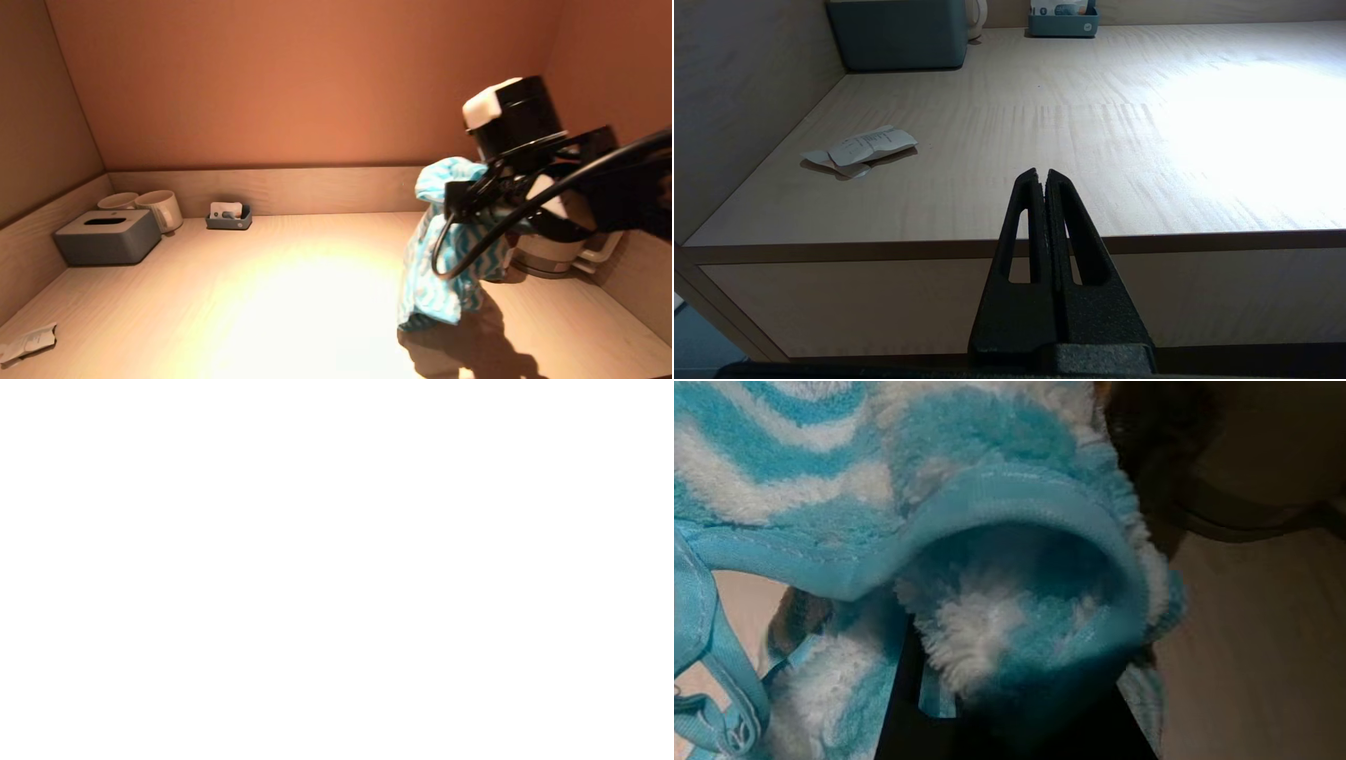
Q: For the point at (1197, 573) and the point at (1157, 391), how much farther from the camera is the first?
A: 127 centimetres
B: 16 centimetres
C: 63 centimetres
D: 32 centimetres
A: B: 16 centimetres
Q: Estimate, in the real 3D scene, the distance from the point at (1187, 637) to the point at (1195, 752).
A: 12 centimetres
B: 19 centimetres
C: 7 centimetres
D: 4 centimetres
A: C: 7 centimetres
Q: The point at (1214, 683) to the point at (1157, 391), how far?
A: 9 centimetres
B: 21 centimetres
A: B: 21 centimetres
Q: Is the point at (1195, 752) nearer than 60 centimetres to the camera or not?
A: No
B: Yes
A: B: Yes
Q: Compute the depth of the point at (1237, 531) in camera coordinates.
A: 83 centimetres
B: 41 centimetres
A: B: 41 centimetres
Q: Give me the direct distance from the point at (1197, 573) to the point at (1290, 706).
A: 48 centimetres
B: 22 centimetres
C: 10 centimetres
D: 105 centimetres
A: C: 10 centimetres
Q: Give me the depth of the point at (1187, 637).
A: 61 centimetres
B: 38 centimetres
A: B: 38 centimetres
